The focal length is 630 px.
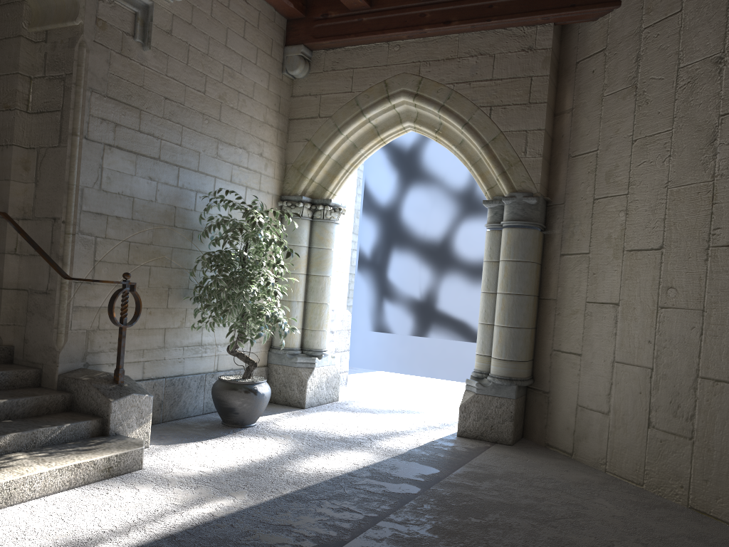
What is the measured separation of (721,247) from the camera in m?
3.19

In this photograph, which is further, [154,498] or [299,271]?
[299,271]

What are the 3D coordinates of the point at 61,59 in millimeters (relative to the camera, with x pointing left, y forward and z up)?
(1696, 3532, 1363)

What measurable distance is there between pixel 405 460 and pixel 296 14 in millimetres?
3574

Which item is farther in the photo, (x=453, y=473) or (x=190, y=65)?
(x=190, y=65)

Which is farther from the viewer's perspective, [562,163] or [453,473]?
[562,163]

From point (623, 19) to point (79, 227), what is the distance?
3.55 m

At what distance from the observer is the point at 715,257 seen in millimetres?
3225

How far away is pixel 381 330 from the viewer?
22.7 feet

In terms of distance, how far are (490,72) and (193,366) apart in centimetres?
299

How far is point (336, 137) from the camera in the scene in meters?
5.08

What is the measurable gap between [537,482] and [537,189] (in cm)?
199

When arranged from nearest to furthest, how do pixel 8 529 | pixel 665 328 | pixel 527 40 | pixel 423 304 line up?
pixel 8 529 → pixel 665 328 → pixel 527 40 → pixel 423 304

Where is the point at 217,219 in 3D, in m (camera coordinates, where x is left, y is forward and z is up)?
(1.02, 4.37, 0.58)

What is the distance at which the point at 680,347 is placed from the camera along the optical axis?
11.1 ft

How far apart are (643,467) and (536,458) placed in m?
0.70

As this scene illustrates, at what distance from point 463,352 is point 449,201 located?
187 inches

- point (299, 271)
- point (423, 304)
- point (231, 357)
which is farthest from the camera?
point (423, 304)

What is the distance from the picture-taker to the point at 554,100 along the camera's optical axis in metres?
4.60

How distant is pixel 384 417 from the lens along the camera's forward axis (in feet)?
16.5

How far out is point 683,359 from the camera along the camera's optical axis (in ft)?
11.0

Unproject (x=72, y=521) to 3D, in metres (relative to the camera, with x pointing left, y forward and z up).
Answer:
(1.13, 2.45, -0.85)

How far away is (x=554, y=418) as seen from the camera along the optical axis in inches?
172
